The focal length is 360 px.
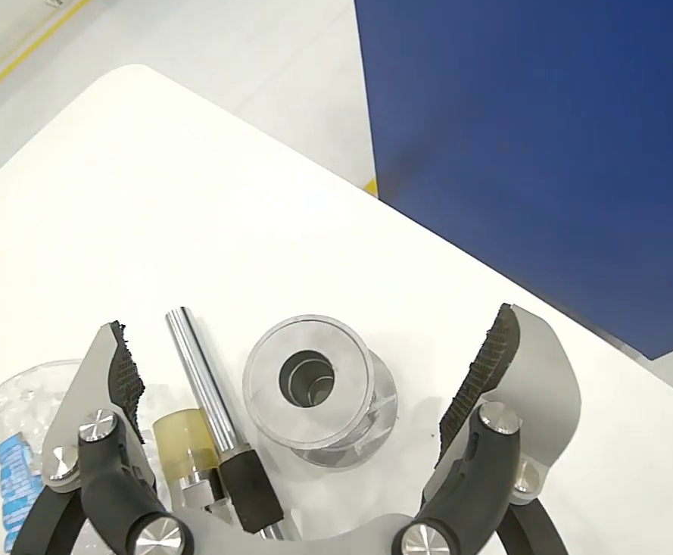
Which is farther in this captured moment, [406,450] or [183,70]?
[183,70]

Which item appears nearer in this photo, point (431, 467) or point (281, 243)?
point (431, 467)

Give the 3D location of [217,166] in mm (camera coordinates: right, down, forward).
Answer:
(-88, -80, 261)

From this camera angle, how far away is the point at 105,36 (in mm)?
1870

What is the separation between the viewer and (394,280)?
195 millimetres

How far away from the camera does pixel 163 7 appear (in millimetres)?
1876

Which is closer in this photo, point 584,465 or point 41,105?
point 584,465

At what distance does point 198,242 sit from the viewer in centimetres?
23.3

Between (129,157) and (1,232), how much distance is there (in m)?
0.13

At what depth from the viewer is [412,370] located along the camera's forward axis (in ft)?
0.57

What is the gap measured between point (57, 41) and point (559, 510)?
2.93 metres

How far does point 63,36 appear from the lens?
199.4cm

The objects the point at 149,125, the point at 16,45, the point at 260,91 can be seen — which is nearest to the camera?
the point at 149,125

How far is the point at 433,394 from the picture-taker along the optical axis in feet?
0.55

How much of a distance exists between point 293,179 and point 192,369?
0.442 ft

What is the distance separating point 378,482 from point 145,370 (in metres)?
0.14

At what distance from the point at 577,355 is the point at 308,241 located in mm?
148

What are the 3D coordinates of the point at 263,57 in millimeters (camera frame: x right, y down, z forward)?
(-311, -907, 1502)

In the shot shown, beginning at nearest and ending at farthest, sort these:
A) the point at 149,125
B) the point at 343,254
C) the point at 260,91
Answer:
the point at 343,254 → the point at 149,125 → the point at 260,91

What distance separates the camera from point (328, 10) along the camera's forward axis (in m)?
1.56

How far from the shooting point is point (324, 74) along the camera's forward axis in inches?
54.02

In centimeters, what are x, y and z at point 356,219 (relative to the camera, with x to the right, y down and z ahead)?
(1.0, -3.3, 21.7)

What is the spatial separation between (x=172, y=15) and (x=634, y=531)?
94.93 inches
